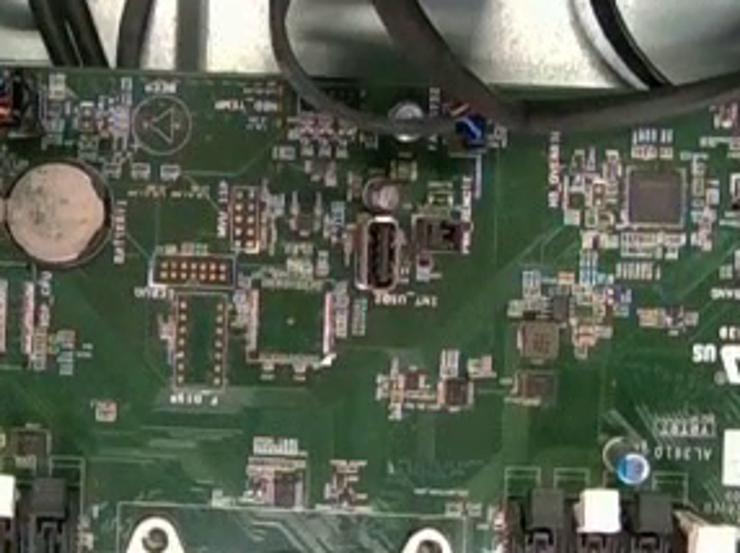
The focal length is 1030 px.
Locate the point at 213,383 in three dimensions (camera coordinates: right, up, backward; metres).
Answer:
(-0.032, -0.022, -0.211)

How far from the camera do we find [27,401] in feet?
0.681

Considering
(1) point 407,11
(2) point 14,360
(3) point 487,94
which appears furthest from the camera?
(2) point 14,360

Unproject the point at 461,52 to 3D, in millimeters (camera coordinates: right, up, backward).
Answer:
(20, 49, -226)

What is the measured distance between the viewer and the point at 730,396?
0.223 metres

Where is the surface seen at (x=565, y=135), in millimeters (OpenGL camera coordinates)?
(40, 29, -216)

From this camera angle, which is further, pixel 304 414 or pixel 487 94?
pixel 304 414

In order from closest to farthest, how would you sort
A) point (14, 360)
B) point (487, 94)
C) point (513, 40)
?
1. point (487, 94)
2. point (14, 360)
3. point (513, 40)

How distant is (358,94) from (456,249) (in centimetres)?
3.8

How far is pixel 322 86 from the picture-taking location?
20.7 centimetres

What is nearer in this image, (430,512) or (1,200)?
(1,200)

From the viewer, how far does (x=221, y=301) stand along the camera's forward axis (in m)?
0.210

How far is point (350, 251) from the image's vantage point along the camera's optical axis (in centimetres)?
21.3

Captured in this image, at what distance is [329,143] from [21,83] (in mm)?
63

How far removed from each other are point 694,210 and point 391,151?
0.064m

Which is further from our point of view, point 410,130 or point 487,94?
point 410,130

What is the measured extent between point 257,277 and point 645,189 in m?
0.082

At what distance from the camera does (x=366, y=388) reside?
21.5 cm

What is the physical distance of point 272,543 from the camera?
215 mm

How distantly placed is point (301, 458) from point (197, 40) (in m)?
0.093

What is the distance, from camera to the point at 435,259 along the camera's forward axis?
0.705 ft

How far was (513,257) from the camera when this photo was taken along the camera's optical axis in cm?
21.7

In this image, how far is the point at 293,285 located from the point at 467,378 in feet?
0.133
